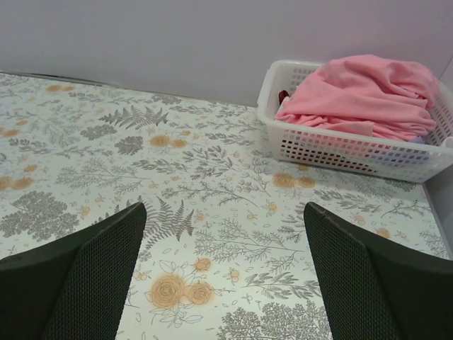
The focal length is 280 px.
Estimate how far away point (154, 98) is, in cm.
69.5
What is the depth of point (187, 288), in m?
0.352
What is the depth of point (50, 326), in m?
0.072
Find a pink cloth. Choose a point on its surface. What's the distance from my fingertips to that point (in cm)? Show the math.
Where the fingertips would meet: pixel (224, 209), depth: about 14.9 cm
Pink cloth: pixel (373, 95), depth: about 45.4 cm
Ahead = object depth - fingertip depth = 45.4 - 14.9 = 30.5 cm
Right of the fingertips: about 24.3 cm
Down from the fingertips: about -14.6 cm
Straight-line distance = sqrt(ahead^2 + right^2 + down^2) = sqrt(30.5^2 + 24.3^2 + (-14.6)^2) = 41.6 cm
